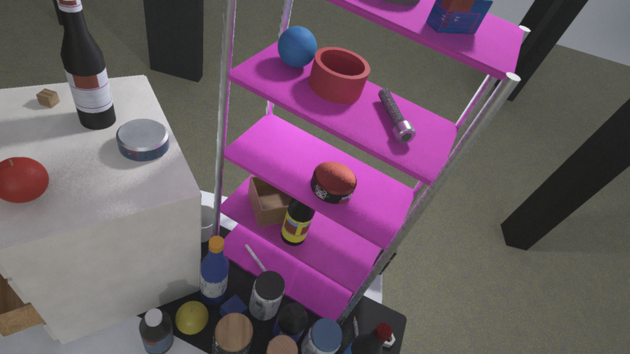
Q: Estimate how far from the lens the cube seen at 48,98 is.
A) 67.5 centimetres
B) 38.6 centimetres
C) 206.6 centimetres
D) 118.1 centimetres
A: A) 67.5 centimetres
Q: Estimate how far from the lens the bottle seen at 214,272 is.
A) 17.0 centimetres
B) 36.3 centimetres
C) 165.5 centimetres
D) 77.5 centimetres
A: D) 77.5 centimetres
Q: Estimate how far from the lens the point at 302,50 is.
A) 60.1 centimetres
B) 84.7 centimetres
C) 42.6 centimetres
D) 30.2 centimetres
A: A) 60.1 centimetres
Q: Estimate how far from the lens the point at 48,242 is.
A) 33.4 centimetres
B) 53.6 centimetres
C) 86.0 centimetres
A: B) 53.6 centimetres
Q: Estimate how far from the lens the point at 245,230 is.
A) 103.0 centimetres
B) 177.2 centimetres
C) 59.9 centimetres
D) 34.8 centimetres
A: A) 103.0 centimetres
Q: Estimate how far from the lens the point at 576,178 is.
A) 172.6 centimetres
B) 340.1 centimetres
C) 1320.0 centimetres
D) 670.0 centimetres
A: A) 172.6 centimetres
